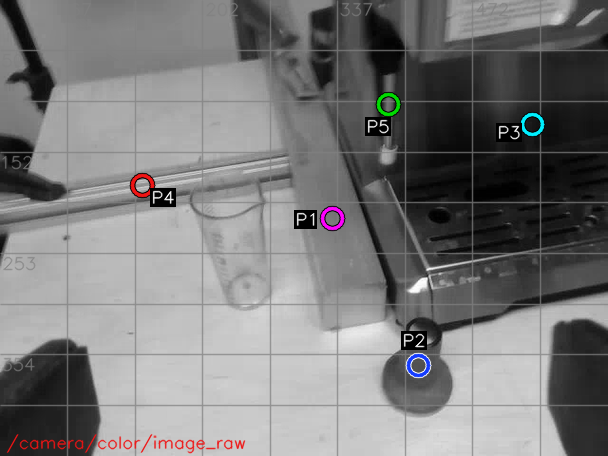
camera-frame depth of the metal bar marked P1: 18.9 inches.
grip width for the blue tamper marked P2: 1.7 inches.
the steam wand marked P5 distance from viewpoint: 17.7 inches.
